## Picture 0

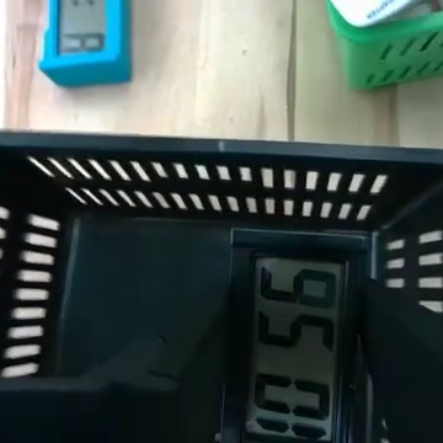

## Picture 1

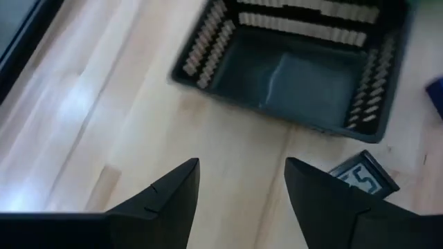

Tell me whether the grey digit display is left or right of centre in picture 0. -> Left.
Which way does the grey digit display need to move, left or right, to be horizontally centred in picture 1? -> Left.
